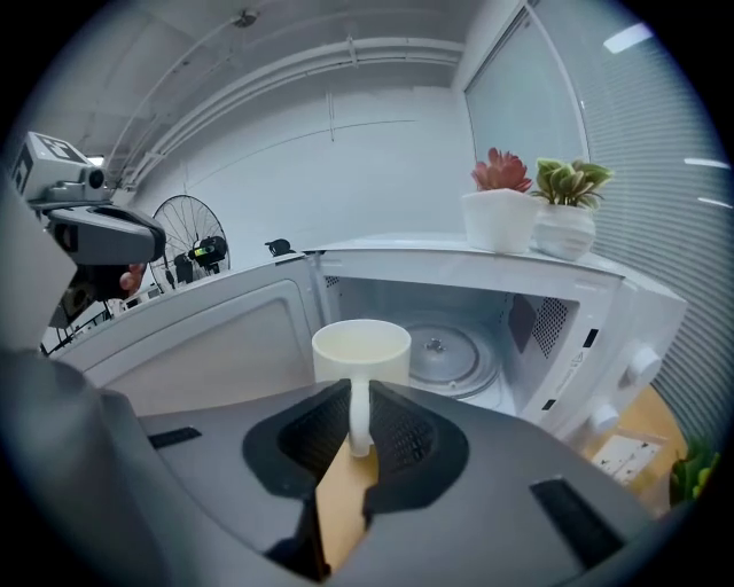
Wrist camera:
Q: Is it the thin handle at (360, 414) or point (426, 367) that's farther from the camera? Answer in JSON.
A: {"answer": "point (426, 367)"}
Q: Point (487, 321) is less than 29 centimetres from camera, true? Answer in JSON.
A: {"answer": false}
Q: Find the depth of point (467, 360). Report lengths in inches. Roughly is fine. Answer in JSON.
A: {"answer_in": 11}
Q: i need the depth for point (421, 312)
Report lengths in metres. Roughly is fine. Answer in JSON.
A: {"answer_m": 0.45}
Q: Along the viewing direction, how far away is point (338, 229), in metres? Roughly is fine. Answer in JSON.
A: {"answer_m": 1.76}
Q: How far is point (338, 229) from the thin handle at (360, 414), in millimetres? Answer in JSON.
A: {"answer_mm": 1849}
